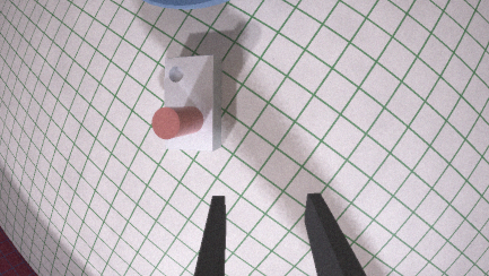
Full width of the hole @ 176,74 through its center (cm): 1.6
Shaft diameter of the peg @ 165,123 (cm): 2.6
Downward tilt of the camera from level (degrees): 75
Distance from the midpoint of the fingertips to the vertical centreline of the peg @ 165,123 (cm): 10.0
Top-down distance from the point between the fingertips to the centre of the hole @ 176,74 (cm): 13.5
